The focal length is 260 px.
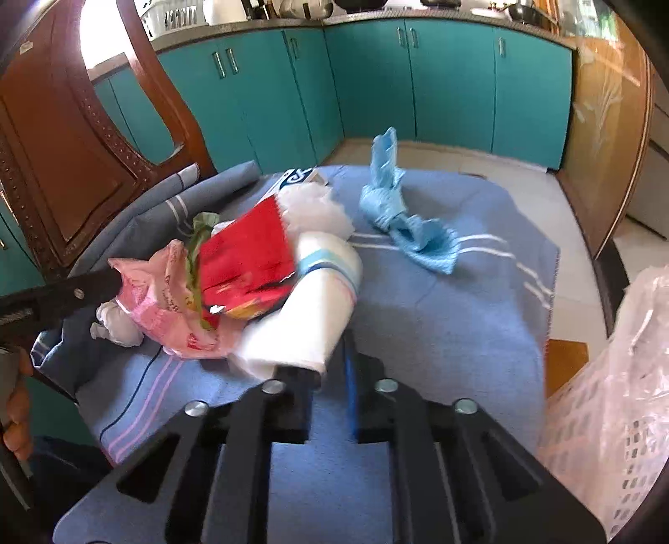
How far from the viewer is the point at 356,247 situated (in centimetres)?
21.2

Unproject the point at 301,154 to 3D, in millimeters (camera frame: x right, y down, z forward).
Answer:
(-135, -522, 1058)

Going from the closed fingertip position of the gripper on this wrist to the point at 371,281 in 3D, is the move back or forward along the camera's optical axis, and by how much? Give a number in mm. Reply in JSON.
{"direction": "forward", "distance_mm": 56}

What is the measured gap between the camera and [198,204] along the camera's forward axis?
0.907ft

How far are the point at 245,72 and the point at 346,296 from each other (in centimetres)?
89.9

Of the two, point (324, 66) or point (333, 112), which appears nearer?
point (324, 66)

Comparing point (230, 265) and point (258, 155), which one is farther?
point (258, 155)

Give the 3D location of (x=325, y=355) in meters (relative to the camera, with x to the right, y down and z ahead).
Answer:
(-0.002, 0.032, 0.095)

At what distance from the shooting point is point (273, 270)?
0.131 metres

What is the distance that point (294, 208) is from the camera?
0.179 metres

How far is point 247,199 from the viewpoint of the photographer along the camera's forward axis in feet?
1.006

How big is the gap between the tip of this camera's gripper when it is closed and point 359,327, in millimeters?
37

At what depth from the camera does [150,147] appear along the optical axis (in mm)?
455

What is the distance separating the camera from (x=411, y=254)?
18.5 centimetres

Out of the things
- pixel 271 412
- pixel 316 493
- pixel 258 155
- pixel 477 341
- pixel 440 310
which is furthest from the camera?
pixel 258 155

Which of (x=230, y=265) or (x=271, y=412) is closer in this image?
(x=271, y=412)

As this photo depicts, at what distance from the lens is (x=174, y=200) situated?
0.256 m

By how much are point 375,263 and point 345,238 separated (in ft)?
0.100

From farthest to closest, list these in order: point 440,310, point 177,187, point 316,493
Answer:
point 177,187 > point 440,310 > point 316,493

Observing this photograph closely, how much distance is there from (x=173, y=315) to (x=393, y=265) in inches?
6.32

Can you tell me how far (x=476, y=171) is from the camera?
1.028 metres

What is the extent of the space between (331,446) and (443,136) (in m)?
1.428

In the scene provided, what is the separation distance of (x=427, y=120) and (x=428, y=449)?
1.424m

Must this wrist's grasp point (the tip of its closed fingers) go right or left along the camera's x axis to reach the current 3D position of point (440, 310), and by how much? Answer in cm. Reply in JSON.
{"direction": "right", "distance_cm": 7.0}

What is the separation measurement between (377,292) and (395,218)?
5.8 cm

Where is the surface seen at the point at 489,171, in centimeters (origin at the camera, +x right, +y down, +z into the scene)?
(77.5, -49.3, 101.8)

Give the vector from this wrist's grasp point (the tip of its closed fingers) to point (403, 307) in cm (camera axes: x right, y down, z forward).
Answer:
(4.6, -1.3, 3.5)
